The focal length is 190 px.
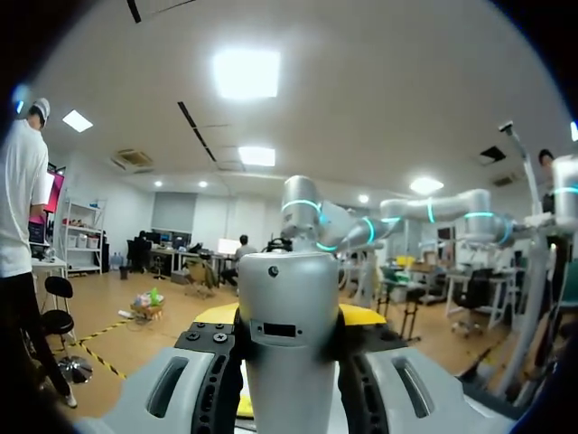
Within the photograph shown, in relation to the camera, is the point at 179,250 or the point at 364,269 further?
the point at 179,250

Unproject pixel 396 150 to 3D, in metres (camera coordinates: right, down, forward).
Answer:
(1.581, -1.131, 2.501)

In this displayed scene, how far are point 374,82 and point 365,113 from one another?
1.683ft

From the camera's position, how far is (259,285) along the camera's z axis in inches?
2.91

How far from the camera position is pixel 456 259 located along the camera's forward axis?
3.507 metres

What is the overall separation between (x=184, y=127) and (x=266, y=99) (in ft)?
4.371

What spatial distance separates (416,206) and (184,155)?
11.968 ft

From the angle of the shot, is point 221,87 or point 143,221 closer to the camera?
point 221,87

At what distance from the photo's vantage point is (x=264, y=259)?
7.5cm

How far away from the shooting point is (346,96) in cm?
163.4

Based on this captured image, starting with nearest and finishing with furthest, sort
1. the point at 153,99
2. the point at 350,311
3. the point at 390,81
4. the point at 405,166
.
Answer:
the point at 350,311, the point at 390,81, the point at 153,99, the point at 405,166

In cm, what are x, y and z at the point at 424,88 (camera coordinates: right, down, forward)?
(130.4, -134.8, 119.4)

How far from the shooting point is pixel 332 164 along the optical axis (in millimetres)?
3299

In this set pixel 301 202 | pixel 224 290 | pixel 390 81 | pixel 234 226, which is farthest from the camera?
pixel 234 226

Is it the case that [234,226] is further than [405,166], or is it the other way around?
[234,226]

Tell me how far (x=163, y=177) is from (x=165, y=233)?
1607 mm

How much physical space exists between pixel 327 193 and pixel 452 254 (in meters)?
3.777

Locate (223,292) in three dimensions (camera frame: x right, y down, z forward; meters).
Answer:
(-1.532, 1.502, 3.804)

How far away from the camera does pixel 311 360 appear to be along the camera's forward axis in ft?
0.224

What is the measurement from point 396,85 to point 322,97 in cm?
80.4

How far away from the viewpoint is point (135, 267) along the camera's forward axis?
3.823m

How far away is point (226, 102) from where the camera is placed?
178.1 cm

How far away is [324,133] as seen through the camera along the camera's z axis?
7.844 ft
